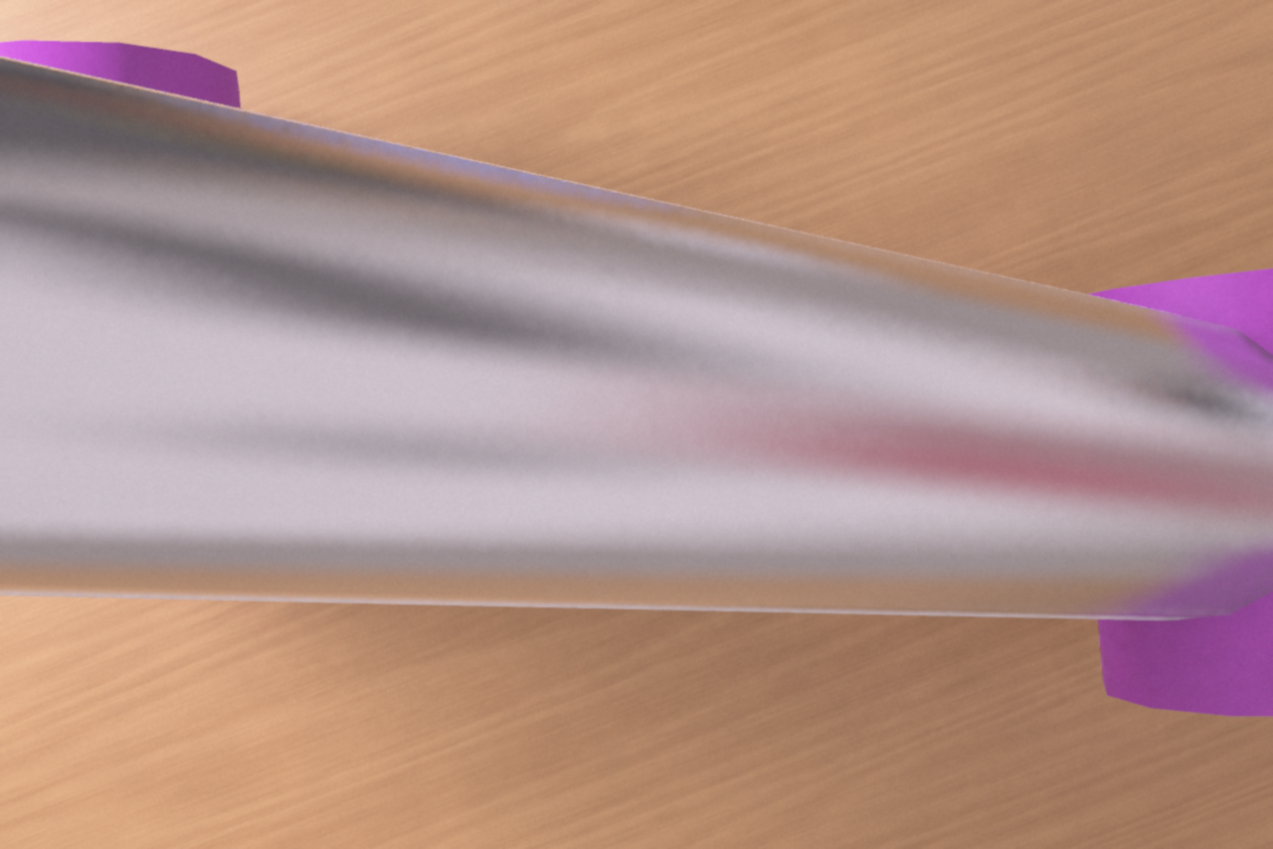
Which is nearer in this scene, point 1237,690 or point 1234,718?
point 1237,690

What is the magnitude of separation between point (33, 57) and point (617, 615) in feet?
0.76

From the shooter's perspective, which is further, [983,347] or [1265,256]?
[1265,256]

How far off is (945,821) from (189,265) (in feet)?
1.17

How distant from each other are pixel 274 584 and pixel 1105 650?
0.785ft

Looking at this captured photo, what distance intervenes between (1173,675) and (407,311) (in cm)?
23.0

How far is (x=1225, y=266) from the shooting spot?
18.95 inches

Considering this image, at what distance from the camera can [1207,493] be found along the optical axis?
311mm

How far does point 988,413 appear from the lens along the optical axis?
0.27 meters

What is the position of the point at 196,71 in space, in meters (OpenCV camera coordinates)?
(-0.102, -0.082, 0.370)

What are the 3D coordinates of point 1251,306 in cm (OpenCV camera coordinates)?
(13.4, -2.6, 34.6)

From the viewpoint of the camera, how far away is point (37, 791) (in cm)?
48.1

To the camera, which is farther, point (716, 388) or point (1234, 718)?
point (1234, 718)

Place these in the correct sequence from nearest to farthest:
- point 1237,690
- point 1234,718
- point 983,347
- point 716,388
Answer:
1. point 716,388
2. point 983,347
3. point 1237,690
4. point 1234,718

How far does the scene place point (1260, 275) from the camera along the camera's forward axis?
345mm

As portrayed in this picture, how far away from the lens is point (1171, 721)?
0.48 m

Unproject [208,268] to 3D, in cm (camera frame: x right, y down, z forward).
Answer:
(-5.0, -1.8, 18.7)

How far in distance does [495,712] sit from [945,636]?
0.453 feet

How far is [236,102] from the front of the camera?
38.8 centimetres

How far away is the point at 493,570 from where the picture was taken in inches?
8.99

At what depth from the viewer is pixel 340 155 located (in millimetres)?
212

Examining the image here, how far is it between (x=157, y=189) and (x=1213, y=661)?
261mm

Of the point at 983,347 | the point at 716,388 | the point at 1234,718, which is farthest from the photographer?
the point at 1234,718
